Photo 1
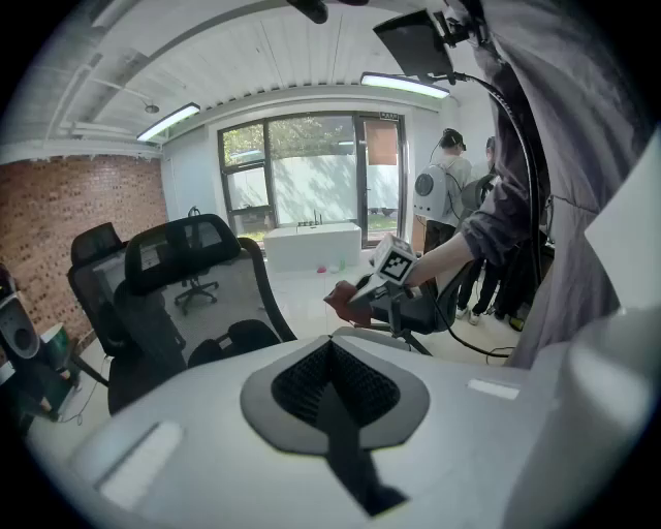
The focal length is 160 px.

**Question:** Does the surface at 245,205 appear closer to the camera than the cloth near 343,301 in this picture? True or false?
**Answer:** false

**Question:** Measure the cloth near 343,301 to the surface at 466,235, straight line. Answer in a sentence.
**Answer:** I get 324mm.

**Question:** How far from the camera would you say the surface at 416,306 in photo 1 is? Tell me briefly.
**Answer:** 786mm, roughly.

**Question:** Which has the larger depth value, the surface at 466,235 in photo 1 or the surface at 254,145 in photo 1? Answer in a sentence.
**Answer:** That would be the surface at 254,145 in photo 1.

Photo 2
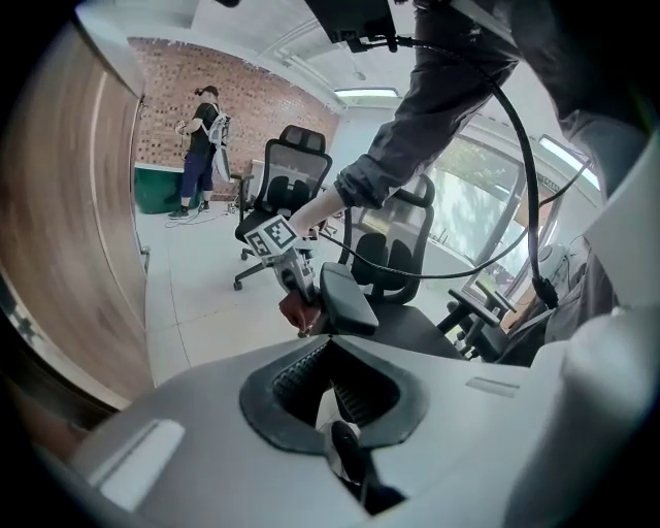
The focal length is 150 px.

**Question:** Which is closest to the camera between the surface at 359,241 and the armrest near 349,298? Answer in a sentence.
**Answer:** The armrest near 349,298 is closest.

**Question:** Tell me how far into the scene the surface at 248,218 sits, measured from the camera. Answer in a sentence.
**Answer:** The depth is 936mm.

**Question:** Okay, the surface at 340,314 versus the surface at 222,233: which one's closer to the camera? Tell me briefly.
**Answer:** Closer: the surface at 340,314

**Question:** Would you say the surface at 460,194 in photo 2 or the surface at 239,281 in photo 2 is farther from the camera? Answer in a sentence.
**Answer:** The farther one is the surface at 460,194 in photo 2.

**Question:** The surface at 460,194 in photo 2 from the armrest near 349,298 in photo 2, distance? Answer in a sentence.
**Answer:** I'd say 3289mm.

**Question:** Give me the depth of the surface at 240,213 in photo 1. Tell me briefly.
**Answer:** Maybe 2757mm.

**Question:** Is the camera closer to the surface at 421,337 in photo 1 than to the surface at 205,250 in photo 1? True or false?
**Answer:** false

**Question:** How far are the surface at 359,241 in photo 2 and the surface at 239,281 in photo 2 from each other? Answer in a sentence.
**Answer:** I get 837mm.

